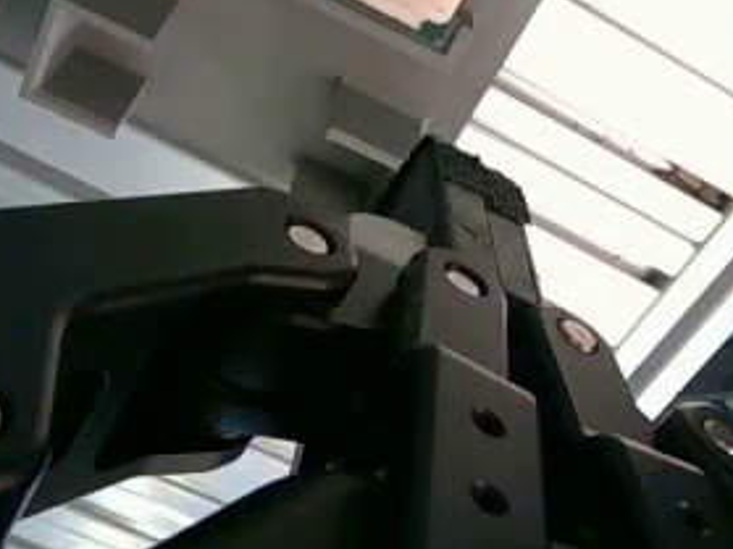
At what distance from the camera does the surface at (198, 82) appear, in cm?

roughly 36.5 cm

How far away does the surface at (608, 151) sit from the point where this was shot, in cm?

roughly 37.9 cm

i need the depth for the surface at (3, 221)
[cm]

roughly 9.5 cm

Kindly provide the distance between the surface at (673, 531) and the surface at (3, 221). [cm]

roughly 6.6 cm

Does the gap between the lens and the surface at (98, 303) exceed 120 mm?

no

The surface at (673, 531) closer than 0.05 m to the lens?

no

